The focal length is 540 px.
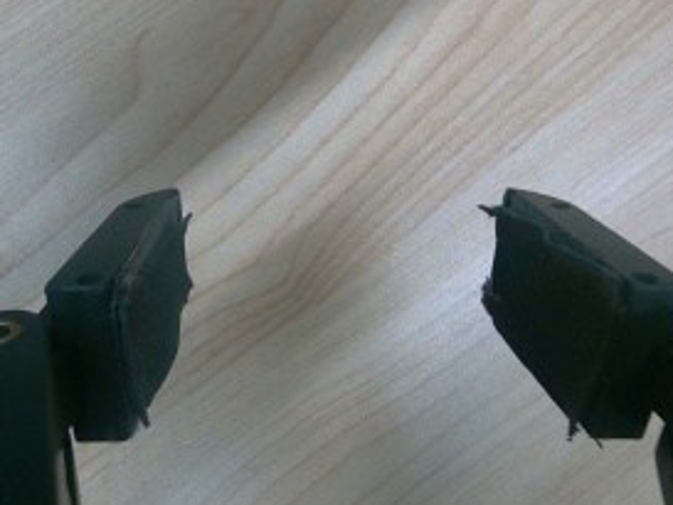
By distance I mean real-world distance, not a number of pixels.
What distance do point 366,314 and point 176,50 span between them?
8.7 cm

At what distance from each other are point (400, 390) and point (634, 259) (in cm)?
8.2

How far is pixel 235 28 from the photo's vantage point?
0.465 ft

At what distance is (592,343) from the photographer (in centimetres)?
8.0

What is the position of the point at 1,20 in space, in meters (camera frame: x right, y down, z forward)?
(-0.089, -0.061, 0.134)

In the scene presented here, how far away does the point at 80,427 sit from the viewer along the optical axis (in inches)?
3.01

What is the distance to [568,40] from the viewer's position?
15.2 centimetres

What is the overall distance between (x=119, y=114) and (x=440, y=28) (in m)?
0.090

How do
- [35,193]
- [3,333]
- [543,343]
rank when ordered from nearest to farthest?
[3,333] → [543,343] → [35,193]

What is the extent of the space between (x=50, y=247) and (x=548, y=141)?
0.455 feet

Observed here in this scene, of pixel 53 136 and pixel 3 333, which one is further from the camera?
pixel 53 136

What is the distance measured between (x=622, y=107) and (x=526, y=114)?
2.8 centimetres

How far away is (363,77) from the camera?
146mm

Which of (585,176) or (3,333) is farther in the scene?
(585,176)

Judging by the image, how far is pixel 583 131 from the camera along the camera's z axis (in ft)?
0.502

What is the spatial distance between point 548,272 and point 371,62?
82mm

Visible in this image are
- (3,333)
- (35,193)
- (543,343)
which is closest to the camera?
(3,333)

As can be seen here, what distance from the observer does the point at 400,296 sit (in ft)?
0.485

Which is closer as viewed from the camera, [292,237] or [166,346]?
[166,346]

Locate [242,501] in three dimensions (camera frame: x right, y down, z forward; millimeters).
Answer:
(-25, 67, 143)

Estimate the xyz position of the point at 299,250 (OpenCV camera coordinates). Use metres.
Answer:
(-0.010, -0.001, 0.144)

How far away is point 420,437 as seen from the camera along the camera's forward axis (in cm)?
14.9

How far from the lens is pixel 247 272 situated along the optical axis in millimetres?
143
